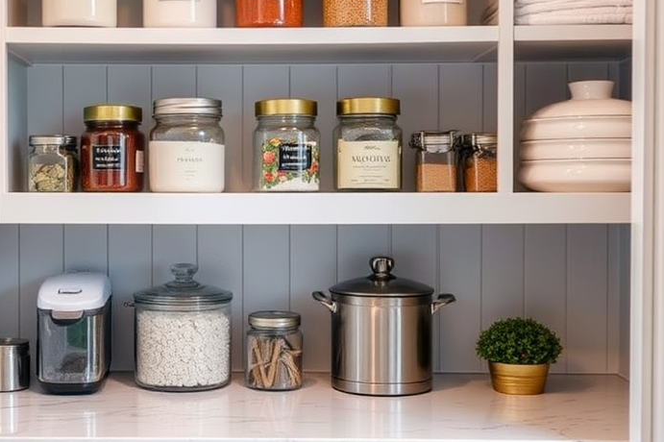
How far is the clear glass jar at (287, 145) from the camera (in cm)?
188.8
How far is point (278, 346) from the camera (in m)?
1.979
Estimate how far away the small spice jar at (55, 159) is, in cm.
193.9
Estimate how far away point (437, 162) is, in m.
1.930
